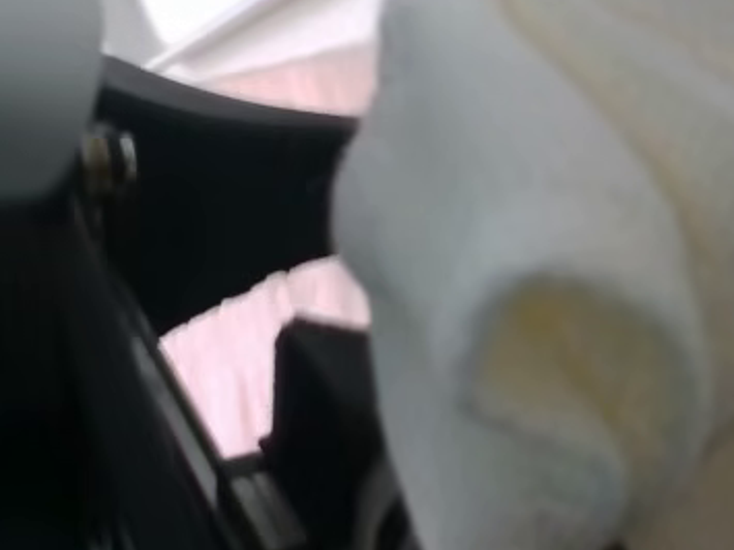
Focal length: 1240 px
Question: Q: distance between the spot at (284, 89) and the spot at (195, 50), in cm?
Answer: distance from the spot at (284, 89) to the spot at (195, 50) is roughly 6.0 centimetres

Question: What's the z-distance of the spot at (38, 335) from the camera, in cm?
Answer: The z-distance from the camera to the spot at (38, 335) is 15.4 centimetres.

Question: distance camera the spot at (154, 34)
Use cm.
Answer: In this image, the depth of the spot at (154, 34) is roughly 40.4 centimetres.

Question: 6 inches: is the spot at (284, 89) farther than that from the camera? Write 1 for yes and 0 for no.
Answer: 1

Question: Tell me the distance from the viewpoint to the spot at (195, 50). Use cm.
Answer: The estimated depth of the spot at (195, 50) from the camera is 37.7 centimetres.

